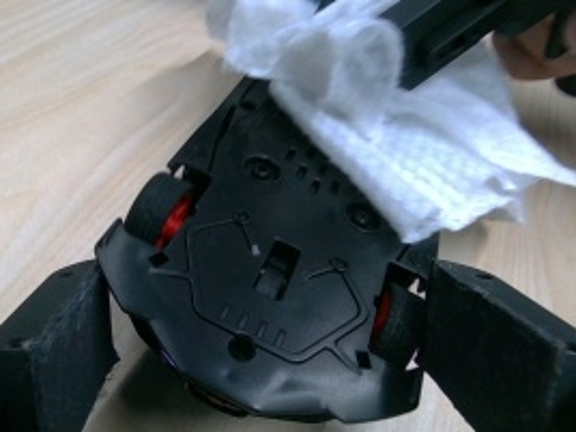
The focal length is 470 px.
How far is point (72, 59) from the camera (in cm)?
18.5
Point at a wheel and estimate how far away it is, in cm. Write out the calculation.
Pixel: (160, 209)
Edge pixels: (143, 238), (177, 181)
Span in the image = sqrt((177 - 143)^2 + (238 - 181)^2) = 66 px
Physical span ≈ 1.3 cm
Depth = focal length * physical span / span in the image = 470 * 1.3 / 66 = 9.3 cm
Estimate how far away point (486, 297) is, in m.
0.07
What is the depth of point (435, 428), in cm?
12.1
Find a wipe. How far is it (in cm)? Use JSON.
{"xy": [433, 147], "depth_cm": 12.2}
